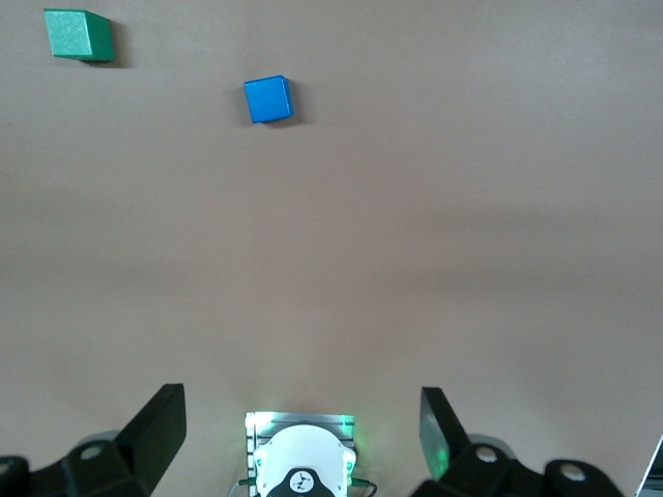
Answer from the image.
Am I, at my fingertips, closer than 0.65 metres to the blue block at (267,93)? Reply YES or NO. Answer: YES
